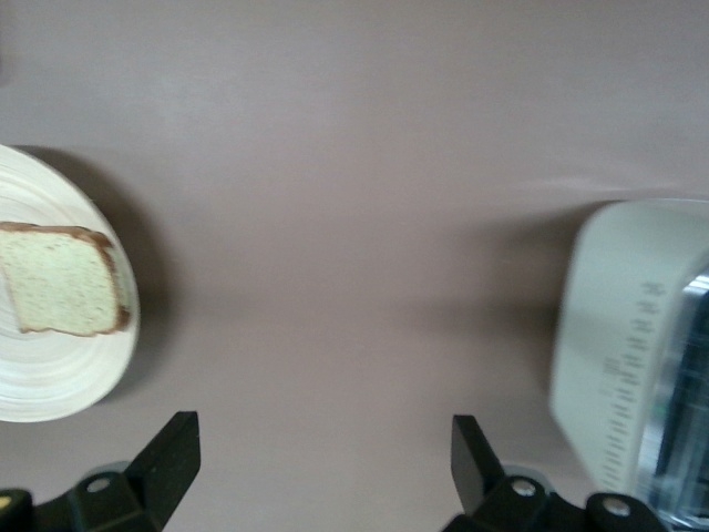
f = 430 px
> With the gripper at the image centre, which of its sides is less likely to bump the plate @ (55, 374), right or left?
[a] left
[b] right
b
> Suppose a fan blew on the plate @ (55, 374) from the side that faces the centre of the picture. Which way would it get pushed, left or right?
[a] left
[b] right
a
